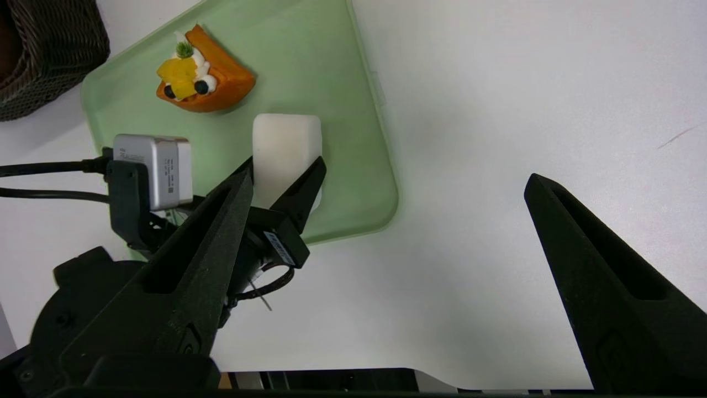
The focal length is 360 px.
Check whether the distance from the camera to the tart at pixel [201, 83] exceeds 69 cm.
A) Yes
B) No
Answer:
B
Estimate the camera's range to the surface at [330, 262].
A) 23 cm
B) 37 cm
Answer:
B
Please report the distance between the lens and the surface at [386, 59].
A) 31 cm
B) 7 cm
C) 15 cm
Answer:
A
